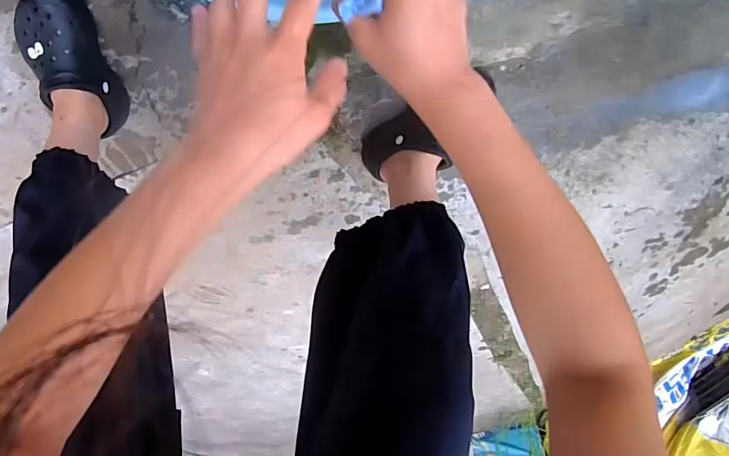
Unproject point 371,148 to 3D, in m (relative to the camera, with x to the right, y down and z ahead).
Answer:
(0.014, -0.139, 0.866)

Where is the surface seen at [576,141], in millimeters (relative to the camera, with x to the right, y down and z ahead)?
(436, -171, 922)

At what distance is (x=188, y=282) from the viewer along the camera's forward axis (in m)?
1.158

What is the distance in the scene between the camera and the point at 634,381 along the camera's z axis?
271 mm

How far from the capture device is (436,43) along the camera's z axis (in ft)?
1.021

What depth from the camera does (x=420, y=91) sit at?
0.319 m

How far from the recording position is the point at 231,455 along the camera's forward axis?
299.4 cm

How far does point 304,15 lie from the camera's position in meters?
0.288

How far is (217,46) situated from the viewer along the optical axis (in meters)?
0.285

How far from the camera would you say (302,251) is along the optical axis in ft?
3.649

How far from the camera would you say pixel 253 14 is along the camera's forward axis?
285 mm

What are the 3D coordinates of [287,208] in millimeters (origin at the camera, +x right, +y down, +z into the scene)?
(-154, -39, 983)

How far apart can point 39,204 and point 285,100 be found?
1.131 feet
